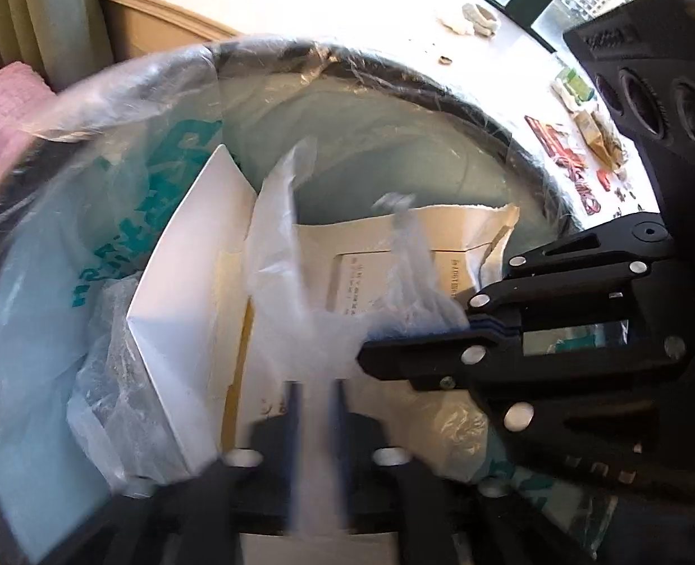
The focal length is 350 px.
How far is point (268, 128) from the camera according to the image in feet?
0.430

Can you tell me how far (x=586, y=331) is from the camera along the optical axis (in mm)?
130

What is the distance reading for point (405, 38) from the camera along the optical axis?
34.2cm

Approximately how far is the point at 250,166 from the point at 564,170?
405 mm

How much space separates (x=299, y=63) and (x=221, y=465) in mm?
134

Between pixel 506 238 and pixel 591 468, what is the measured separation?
0.348 ft

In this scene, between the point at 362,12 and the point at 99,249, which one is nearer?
the point at 99,249

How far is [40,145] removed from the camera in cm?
5.9

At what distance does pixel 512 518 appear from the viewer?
0.055 metres

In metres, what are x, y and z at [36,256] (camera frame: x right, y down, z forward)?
(-0.092, -0.010, 0.072)

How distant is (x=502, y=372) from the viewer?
8.6cm

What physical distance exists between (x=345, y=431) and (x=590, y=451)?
0.215 ft

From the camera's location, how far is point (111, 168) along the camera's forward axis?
3.39 inches

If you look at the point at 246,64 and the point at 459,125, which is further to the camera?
the point at 459,125

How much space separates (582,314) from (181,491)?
13.6 cm

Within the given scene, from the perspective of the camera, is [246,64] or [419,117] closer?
[246,64]

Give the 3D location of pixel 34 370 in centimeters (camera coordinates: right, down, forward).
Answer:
(-9.9, 2.7, 7.3)

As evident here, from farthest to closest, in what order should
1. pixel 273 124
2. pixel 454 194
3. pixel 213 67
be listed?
pixel 454 194 > pixel 273 124 > pixel 213 67

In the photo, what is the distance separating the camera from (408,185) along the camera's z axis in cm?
16.2

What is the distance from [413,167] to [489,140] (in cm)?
3.9

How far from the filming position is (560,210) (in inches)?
5.33

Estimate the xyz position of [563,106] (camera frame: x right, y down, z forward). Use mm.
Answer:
(406, -329, 485)

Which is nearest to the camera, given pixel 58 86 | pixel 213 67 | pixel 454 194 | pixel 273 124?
pixel 213 67
